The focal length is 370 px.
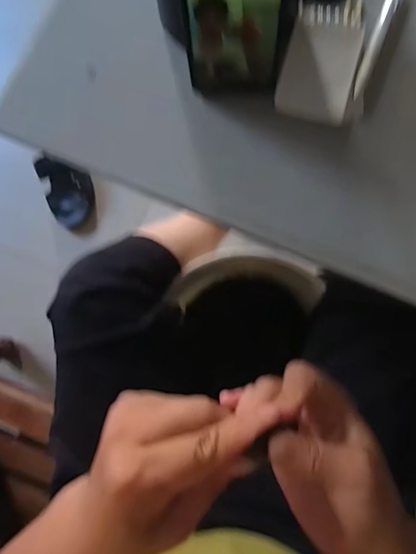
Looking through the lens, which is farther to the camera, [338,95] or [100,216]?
[100,216]

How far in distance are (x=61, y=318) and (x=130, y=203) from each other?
527 millimetres

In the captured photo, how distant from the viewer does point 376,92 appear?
33.6 cm

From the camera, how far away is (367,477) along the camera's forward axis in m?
0.20

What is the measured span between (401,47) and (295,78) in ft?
0.40

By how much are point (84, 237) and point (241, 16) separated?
2.482ft

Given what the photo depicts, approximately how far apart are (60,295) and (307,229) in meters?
0.30

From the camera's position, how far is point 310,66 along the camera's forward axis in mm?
334

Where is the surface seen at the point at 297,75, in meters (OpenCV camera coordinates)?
(0.087, -0.194, 0.332)

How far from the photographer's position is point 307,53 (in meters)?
0.34

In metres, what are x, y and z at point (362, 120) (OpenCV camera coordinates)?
(0.149, -0.151, 0.335)

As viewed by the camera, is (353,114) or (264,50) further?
(353,114)

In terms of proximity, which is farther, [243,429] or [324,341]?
[324,341]

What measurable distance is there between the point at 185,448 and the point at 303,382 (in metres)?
0.08

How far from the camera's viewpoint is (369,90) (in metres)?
0.34

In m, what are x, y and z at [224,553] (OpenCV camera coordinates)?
(0.017, 0.254, 0.366)

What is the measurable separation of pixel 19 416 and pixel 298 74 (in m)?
0.61

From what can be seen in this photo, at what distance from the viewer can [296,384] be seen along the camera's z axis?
220 millimetres

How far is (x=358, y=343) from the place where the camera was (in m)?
0.44

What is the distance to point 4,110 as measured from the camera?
1.206 ft

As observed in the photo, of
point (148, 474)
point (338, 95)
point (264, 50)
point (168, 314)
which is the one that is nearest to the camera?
point (148, 474)

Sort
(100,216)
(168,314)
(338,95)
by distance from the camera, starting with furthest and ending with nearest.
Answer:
1. (100,216)
2. (168,314)
3. (338,95)

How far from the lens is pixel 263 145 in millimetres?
335
